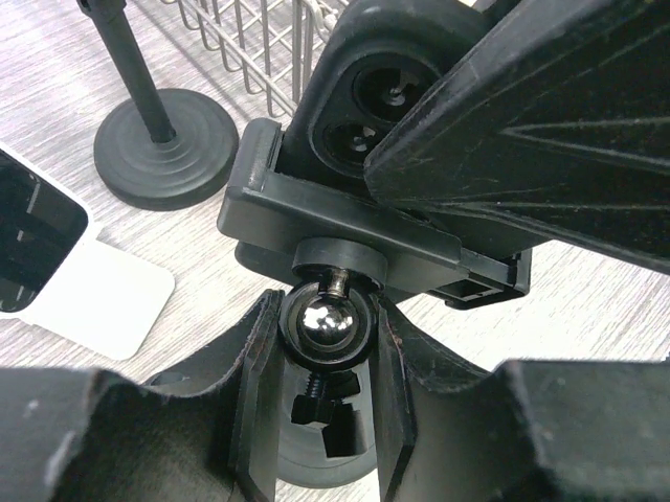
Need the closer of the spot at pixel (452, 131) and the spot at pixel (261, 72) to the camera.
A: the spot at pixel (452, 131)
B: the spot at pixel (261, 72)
A: the spot at pixel (452, 131)
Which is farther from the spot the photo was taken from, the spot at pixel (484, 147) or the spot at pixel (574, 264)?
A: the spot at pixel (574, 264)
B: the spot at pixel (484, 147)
A: the spot at pixel (574, 264)
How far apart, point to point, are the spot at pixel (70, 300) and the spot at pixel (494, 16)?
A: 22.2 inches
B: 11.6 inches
B: 11.6 inches
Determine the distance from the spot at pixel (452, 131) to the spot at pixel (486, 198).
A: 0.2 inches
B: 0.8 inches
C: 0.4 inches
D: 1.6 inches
B: 0.8 inches
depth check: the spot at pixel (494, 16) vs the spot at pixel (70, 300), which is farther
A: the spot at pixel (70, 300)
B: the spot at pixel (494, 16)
A: the spot at pixel (70, 300)
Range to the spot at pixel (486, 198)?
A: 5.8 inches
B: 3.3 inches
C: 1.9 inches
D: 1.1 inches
B: 3.3 inches
